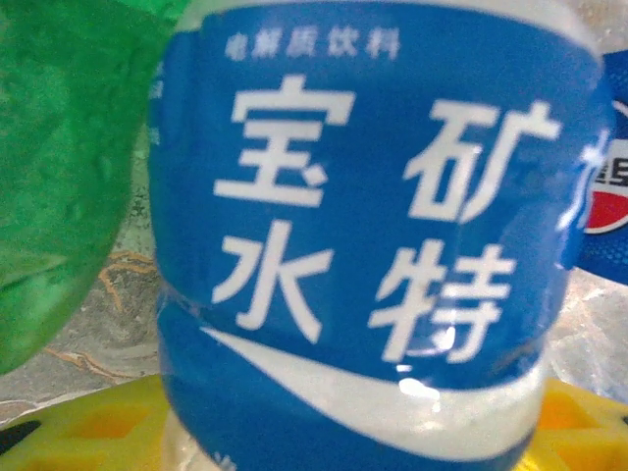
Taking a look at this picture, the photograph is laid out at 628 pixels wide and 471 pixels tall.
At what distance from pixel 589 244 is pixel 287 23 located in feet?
0.228

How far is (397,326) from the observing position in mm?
49

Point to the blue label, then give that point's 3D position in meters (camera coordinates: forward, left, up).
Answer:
[374,245], at (0.047, -0.007, -0.001)

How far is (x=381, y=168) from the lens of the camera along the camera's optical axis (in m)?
0.046

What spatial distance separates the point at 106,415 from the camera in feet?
0.218

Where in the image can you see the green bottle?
[59, 147]

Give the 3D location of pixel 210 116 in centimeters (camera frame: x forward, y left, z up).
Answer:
(5.1, 1.4, 1.6)

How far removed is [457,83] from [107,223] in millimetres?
82

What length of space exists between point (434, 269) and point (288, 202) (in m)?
0.020

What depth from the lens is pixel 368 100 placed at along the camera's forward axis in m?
0.045

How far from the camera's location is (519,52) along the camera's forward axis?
0.150 feet

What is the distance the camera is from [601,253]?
0.073 m

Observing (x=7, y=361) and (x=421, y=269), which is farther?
(x=7, y=361)

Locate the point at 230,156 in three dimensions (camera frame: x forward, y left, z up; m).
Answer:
(0.050, 0.011, 0.010)

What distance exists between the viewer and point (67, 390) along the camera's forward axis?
10.0 centimetres

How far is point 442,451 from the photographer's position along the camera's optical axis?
1.92 inches

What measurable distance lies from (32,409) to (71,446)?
0.058 m

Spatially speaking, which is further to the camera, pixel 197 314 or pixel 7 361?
pixel 7 361

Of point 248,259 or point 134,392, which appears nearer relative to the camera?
point 248,259
